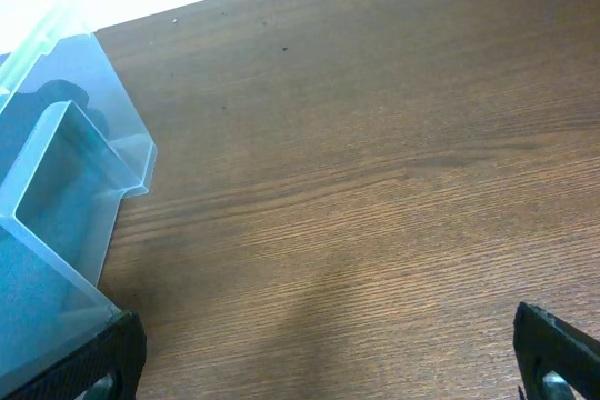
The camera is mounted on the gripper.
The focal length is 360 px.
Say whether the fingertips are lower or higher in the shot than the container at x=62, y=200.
lower
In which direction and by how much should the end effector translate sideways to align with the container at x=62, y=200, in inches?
left by 6.4 in
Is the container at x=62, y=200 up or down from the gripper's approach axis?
down
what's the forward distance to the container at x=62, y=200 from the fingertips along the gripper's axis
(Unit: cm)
13.7 cm
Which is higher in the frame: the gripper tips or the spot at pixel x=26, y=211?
the spot at pixel x=26, y=211
